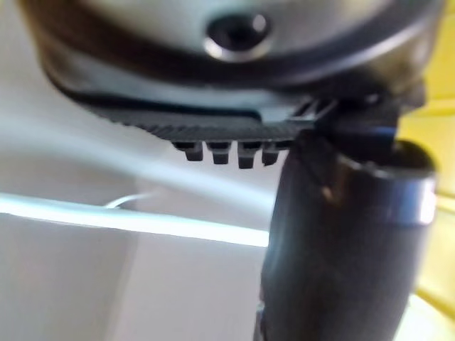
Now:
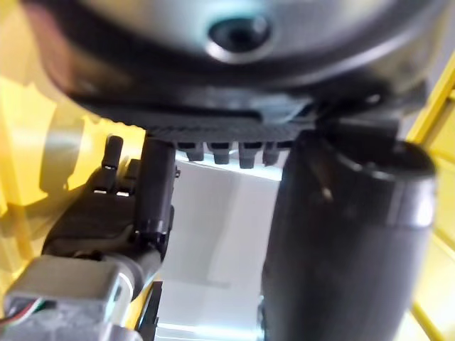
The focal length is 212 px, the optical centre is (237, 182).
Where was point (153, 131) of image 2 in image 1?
on the gripper
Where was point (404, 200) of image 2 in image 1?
moved
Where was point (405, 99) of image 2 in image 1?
on the gripper
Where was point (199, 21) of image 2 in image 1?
moved
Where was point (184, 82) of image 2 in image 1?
on the gripper
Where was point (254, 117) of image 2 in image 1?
on the gripper
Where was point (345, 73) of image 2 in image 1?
on the gripper
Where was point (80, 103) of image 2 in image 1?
on the gripper
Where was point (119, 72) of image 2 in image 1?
on the gripper
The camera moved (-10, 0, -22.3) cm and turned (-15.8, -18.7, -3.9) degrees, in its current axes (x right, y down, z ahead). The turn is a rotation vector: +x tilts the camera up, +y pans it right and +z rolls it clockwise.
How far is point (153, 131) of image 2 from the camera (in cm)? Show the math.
Match in image 1: it moves with the camera, so can't triangulate
Estimated depth ≈ 6.8 cm
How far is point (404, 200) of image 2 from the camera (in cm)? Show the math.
Match in image 1: it moved, so can't triangulate
Estimated depth ≈ 4.2 cm
